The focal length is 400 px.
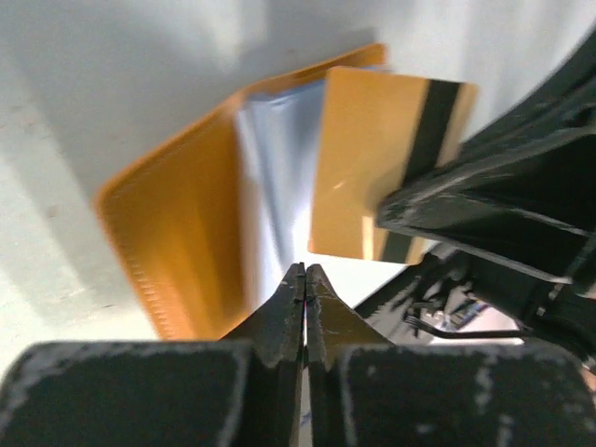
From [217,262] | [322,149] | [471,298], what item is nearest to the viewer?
[322,149]

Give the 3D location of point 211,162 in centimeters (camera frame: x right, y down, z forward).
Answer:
(-3.5, -2.5, 16.4)

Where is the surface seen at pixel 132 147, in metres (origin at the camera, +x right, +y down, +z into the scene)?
(-0.058, -0.027, 0.143)

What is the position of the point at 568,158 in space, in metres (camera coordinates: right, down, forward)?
(0.099, -0.024, 0.143)

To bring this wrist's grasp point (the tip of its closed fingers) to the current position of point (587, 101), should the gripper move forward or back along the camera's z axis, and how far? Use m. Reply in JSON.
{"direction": "back", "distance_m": 0.018}

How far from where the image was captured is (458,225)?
165 mm

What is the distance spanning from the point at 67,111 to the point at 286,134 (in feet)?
0.275

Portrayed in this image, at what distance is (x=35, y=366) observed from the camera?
0.111 feet

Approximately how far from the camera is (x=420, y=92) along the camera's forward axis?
5.61 inches

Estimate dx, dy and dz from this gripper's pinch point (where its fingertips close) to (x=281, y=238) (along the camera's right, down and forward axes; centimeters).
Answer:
(-1.1, -1.2, 5.4)

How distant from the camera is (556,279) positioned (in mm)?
158

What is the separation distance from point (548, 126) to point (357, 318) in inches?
4.16

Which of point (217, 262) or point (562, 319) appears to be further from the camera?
point (562, 319)

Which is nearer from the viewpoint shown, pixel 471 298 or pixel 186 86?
pixel 186 86

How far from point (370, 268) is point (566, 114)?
0.171 m

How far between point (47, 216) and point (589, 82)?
0.190 metres

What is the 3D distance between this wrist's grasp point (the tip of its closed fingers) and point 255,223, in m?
0.049

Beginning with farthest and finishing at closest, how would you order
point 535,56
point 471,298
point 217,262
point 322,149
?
1. point 471,298
2. point 535,56
3. point 217,262
4. point 322,149

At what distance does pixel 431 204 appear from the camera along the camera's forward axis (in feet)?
0.526

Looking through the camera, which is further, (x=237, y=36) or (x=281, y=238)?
(x=281, y=238)

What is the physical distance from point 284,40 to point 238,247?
0.093 m

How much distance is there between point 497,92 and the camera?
0.981ft

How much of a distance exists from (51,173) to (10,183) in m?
0.011

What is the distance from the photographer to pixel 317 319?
0.302 ft

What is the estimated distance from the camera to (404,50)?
0.213 m

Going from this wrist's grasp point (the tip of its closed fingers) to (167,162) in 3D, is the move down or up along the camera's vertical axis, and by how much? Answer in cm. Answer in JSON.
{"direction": "up", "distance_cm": 4.2}

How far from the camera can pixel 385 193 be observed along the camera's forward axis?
0.167 meters
